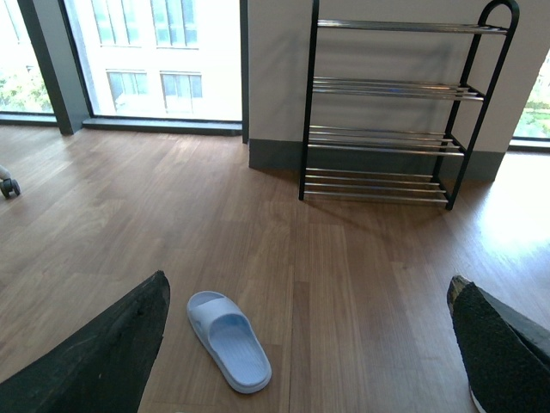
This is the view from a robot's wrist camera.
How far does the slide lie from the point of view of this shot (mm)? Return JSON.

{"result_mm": 638}

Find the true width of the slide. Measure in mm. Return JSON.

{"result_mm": 90}

